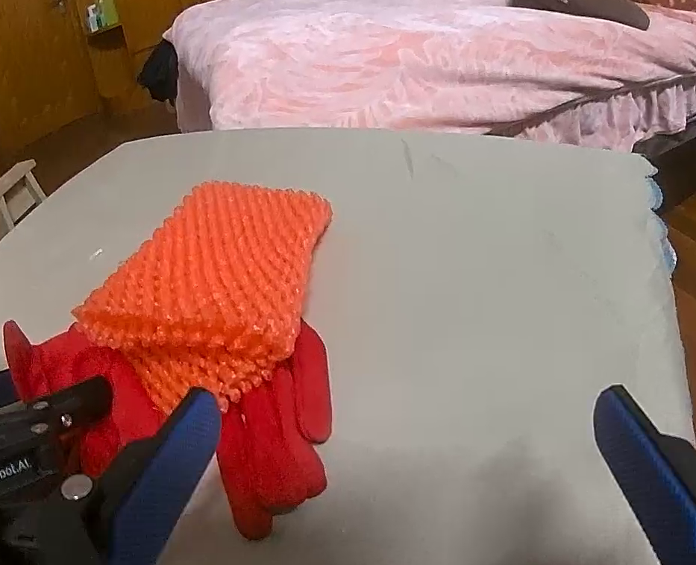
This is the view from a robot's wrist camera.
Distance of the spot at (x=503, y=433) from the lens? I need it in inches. 6.4 in
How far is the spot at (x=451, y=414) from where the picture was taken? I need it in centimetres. 17.4 cm
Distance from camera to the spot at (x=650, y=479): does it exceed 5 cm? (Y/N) Y
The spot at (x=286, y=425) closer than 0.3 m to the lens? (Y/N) Y
